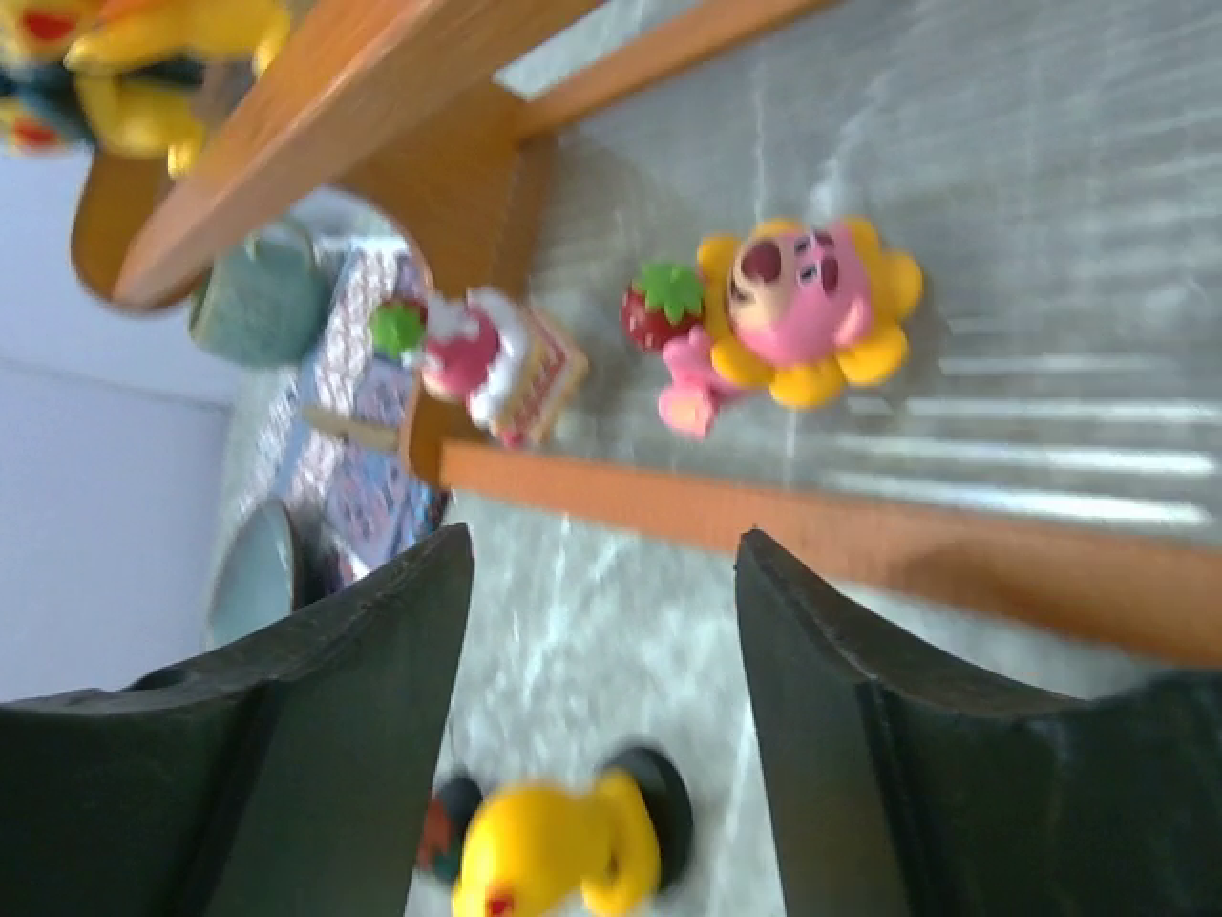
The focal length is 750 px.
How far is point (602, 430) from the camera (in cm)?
29.4
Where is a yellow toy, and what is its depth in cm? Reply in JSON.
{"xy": [613, 841], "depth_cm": 21.3}
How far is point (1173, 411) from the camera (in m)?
0.15
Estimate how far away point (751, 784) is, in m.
0.21
